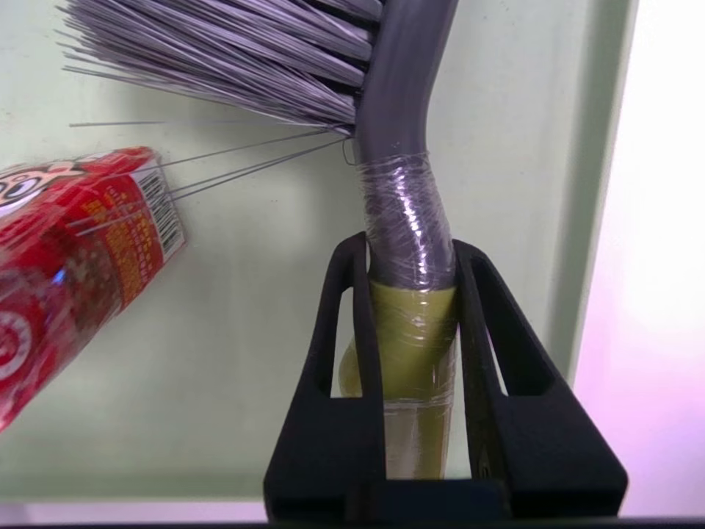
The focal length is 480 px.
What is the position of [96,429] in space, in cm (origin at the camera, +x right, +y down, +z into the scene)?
(-10.3, 6.6, 19.4)

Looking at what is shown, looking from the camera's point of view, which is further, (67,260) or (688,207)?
(688,207)

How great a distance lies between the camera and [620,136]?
145mm

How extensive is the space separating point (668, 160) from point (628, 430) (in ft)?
0.347

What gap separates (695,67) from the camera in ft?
0.447

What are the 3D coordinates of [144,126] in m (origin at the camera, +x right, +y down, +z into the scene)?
(-0.065, -0.043, 0.152)

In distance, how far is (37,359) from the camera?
0.299 feet

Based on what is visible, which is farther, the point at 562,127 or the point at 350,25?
the point at 562,127

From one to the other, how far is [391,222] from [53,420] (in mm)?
169

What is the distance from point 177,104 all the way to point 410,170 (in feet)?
0.271

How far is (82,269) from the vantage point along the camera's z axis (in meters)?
0.105

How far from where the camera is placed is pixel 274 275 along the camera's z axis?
0.546 ft

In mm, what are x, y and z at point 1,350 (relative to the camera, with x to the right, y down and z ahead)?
(-61, 15, 85)

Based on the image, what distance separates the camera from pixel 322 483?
6.9 centimetres

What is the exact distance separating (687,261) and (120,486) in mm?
237

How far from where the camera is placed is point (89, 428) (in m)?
0.194

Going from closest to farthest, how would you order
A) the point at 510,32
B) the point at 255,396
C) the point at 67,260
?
the point at 67,260 < the point at 510,32 < the point at 255,396

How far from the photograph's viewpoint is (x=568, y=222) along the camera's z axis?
15.3cm

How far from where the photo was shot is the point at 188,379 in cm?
18.3

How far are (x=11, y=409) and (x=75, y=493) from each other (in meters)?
0.148

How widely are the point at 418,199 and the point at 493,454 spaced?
0.190 feet

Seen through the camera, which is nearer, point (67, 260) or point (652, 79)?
point (67, 260)

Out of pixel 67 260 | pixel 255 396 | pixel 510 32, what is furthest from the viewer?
pixel 255 396
